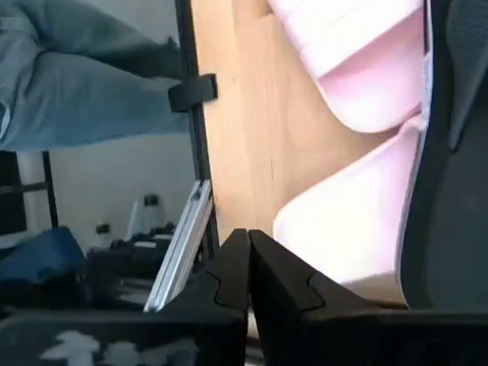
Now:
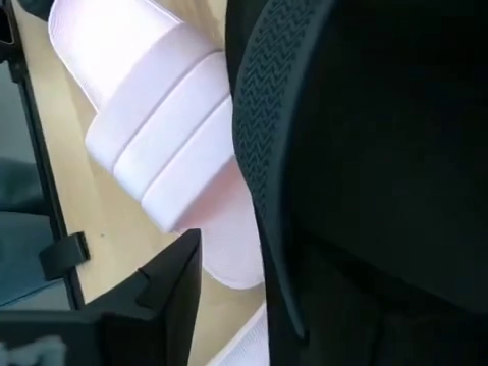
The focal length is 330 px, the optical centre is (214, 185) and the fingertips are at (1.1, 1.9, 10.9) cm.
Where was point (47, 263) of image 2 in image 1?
[175, 97]
